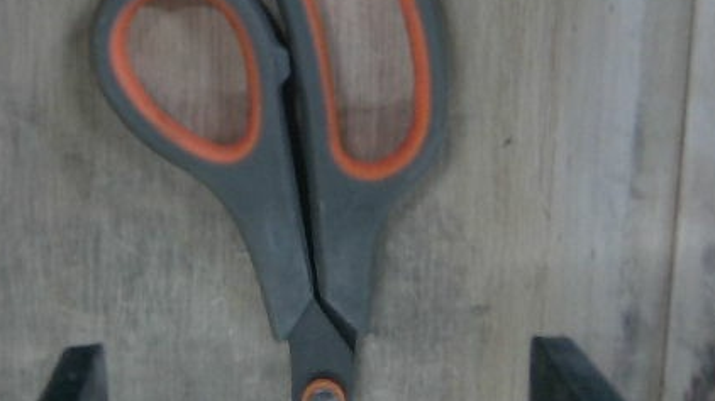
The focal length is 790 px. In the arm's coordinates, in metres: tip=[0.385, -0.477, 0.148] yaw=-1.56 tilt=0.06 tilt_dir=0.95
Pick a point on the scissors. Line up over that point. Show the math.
Scissors: at (299, 193)
Where the gripper would land: (312, 325)
Gap right in the picture ~ -0.002 m
Gap up in the picture ~ 0.032 m
Picture right, in the arm's axes = (cos(yaw), sin(yaw)) = (cos(-1.56), sin(-1.56)) = (0.011, -1.000)
Picture up, in the arm's axes = (-sin(yaw), cos(yaw)) = (1.000, 0.011)
Move = gap right * picture right + gap up * picture up = -0.002 * (0.011, -1.000) + 0.032 * (1.000, 0.011) = (0.032, 0.002) m
Goal = tip + move = (0.385, -0.477) + (0.032, 0.002) = (0.417, -0.475) m
Length of the move = sqrt(0.032**2 + 0.002**2) = 0.032 m
Already lined up (within 0.02 m)? 0.032 >= 0.02, so no
